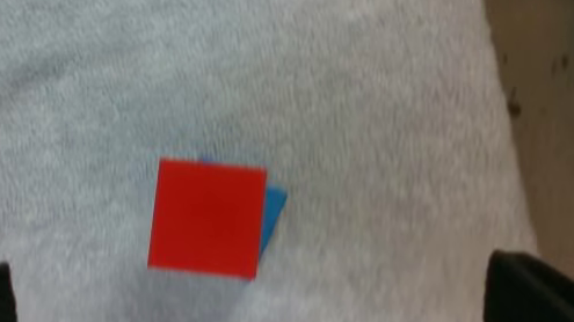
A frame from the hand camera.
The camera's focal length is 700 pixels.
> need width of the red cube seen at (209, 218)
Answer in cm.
The real-world width of the red cube seen at (209, 218) is close to 3.9 cm.
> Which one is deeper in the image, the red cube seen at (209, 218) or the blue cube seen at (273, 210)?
Between the blue cube seen at (273, 210) and the red cube seen at (209, 218), the one lying at greater depth is the blue cube.
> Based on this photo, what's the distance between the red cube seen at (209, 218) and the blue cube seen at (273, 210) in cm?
The estimated distance from the blue cube seen at (273, 210) to the red cube seen at (209, 218) is 6.7 cm.
